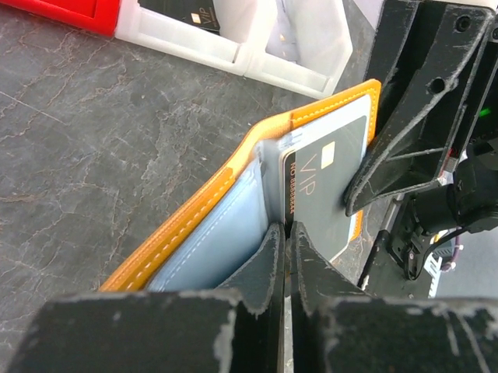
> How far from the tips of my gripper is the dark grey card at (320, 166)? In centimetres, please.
approx. 3.1 cm
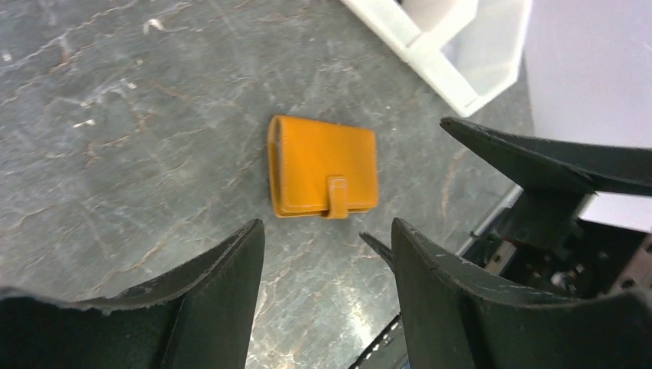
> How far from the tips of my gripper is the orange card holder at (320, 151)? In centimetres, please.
approx. 12.3 cm
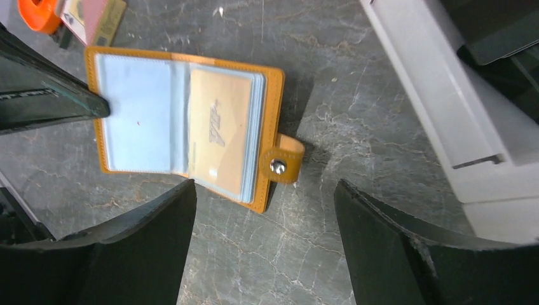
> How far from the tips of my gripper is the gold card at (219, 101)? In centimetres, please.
approx. 7.6 cm
